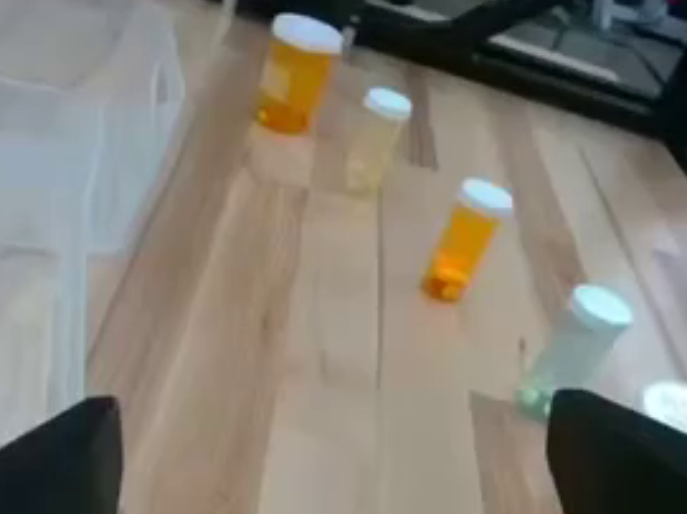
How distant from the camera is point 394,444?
13.45 inches

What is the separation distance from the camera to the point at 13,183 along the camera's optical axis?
33.7 centimetres

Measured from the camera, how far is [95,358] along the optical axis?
322mm

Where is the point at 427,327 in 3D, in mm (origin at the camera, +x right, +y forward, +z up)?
(41, 421, -36)

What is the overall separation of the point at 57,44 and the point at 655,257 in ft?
1.42

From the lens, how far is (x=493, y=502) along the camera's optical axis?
1.095 ft

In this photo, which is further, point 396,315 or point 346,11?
point 346,11

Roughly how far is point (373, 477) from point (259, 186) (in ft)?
0.70

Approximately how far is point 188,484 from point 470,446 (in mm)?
129

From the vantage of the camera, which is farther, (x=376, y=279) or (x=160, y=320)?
(x=376, y=279)

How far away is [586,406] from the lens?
3.97 inches

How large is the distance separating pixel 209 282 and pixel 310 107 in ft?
0.66

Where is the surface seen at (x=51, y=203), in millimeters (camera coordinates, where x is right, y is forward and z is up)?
(-127, 347, 23)

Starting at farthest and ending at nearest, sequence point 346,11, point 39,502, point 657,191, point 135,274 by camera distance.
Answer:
1. point 346,11
2. point 657,191
3. point 135,274
4. point 39,502

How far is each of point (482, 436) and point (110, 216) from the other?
0.650 ft

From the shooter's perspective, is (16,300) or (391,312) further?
(391,312)

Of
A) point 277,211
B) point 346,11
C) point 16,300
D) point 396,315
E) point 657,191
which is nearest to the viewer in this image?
point 16,300

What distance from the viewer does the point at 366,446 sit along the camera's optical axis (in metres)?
0.34

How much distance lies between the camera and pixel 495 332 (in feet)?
1.44

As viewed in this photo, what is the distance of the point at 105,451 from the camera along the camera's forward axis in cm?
9.3

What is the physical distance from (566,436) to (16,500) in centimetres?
6.6

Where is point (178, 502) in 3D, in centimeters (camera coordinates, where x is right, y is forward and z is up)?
(-5.8, 27.9, -8.6)

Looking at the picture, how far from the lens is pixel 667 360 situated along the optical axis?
0.47 metres
